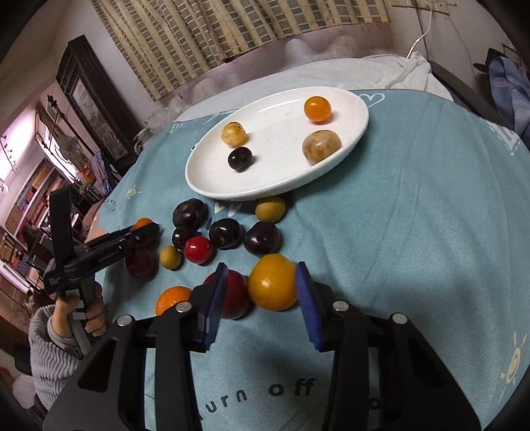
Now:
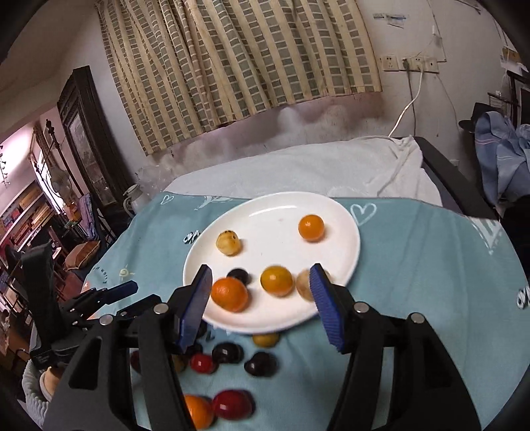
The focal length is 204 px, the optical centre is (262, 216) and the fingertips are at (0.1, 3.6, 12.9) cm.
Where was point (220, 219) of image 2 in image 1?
[226, 119]
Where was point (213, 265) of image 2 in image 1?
[218, 157]
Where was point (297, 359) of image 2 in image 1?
[307, 230]
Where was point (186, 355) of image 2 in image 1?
[181, 244]
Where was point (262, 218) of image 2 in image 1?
[268, 114]
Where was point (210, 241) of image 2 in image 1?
[215, 138]
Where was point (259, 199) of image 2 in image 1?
[266, 98]
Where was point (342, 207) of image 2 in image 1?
[349, 93]
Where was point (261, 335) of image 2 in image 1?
[264, 204]
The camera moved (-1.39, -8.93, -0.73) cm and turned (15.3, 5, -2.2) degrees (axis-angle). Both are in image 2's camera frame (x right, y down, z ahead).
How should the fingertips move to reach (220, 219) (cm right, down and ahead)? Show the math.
In image 1: (226, 119)
Lens distortion: too large to triangulate
Estimated depth: about 37.0 cm
Right of the camera: about -7.8 cm
Down from the camera: about 0.6 cm
From the fingertips = (right, down, depth) - fingertips = (-7.8, 0.6, 37.0) - (0.1, 3.6, 12.9) = (-7.9, -3.0, 24.1) cm
Would the fingertips close on that exact spot? no
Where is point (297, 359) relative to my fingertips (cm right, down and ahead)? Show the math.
In image 1: (307, 230)
Lens distortion: too large to triangulate
Estimated depth: about 16.9 cm
Right of the camera: about 3.6 cm
Down from the camera: about 14.6 cm
From the fingertips = (right, down, depth) - fingertips = (3.6, 14.6, 16.9) - (0.1, 3.6, 12.9) = (3.5, 11.0, 4.0) cm
Would the fingertips close on that exact spot? no
